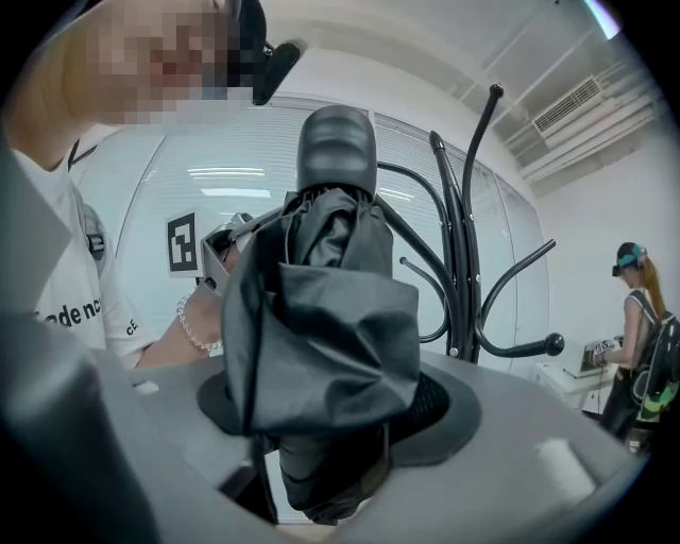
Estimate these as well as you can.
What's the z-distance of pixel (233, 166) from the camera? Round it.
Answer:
0.52 m.
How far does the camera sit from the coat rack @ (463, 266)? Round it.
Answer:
0.21 m.
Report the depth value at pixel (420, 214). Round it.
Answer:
0.66 m.
